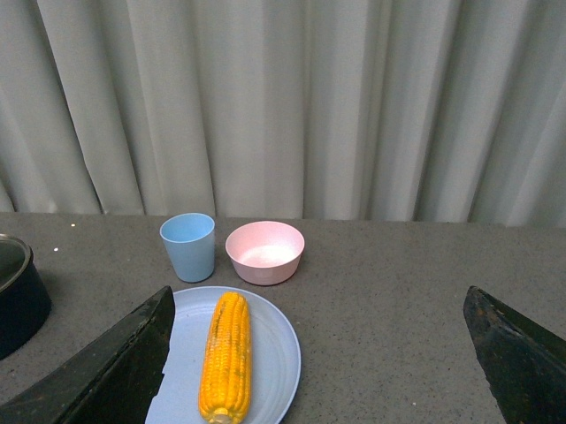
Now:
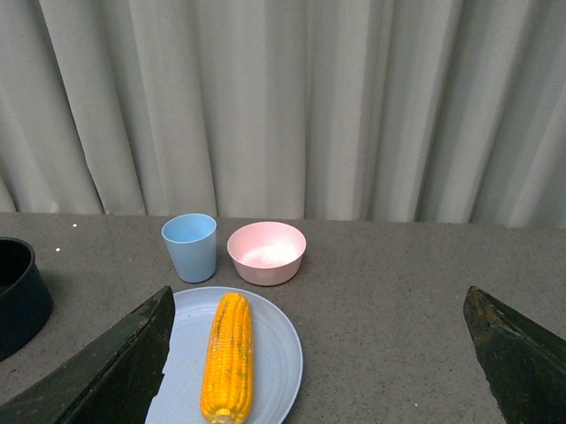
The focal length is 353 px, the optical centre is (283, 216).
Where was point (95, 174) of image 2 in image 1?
[93, 174]
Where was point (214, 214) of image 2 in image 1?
[212, 213]
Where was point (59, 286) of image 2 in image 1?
[58, 286]
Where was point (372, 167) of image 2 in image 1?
[371, 166]
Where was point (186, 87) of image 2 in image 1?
[184, 86]
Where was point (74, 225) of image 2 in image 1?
[73, 225]
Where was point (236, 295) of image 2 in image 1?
[234, 294]
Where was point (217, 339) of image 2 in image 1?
[216, 339]
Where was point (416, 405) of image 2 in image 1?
[414, 403]
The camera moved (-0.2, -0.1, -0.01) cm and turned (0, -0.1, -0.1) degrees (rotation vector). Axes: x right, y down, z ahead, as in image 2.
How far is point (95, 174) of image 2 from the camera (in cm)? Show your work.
In image 1: (93, 174)
Lens distortion: small
Corrected for the turn = (93, 174) rotated by (0, 0.1, 0.1) degrees = (94, 174)
Parallax in x = 94 − 95 = -1 px, too small to triangulate
Depth ≈ 64.7 cm
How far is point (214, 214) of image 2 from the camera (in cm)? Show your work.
In image 1: (212, 213)
Lens distortion: small
Corrected for the turn = (212, 213) rotated by (0, 0.1, 0.1) degrees = (213, 213)
Parallax in x = 213 − 214 = -1 px, too small to triangulate
Depth ≈ 70.6 cm
